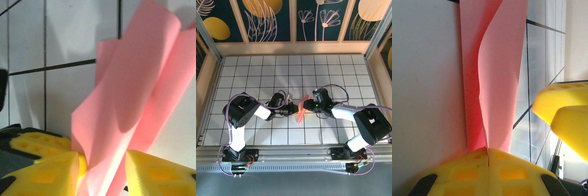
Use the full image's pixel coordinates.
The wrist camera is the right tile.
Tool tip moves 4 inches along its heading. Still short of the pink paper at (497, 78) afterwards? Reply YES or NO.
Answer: NO.
